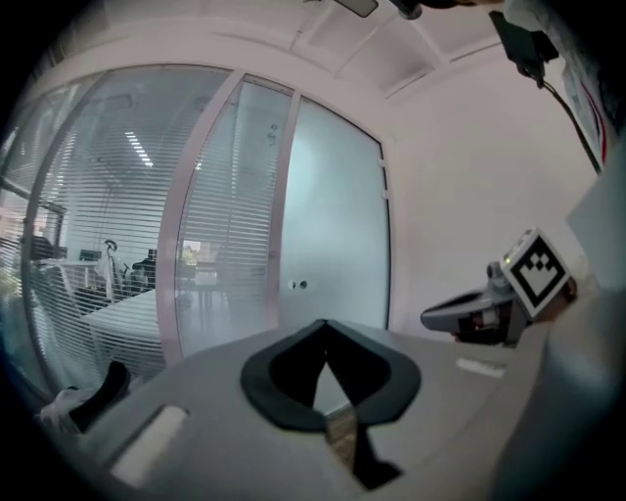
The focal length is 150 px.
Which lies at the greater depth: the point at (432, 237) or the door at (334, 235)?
The point at (432, 237)

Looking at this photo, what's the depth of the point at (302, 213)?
About 73.1 cm

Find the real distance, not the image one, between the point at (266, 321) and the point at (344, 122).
About 146.2 cm

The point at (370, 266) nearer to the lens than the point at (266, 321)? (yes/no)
No

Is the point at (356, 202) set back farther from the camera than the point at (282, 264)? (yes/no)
Yes

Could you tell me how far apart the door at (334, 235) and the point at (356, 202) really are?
About 31.1 cm

